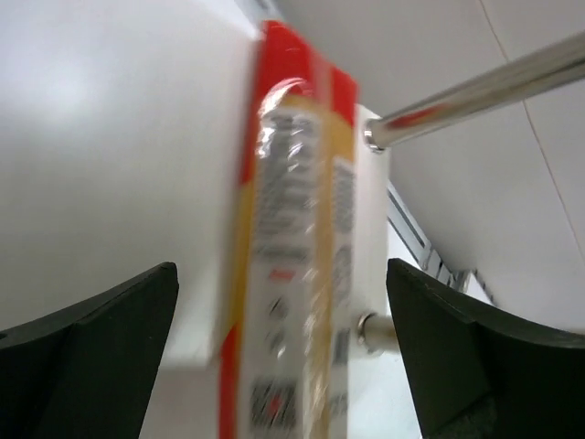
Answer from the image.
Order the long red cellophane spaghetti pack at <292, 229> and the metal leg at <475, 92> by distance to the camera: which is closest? The long red cellophane spaghetti pack
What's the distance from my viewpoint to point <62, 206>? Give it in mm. 147 mm
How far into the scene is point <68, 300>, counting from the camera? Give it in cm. 14.3 cm
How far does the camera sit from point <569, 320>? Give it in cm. 50.4 cm
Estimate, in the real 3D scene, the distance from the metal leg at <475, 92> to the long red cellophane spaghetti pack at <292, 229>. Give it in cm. 15.7 cm
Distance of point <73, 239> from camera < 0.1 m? No
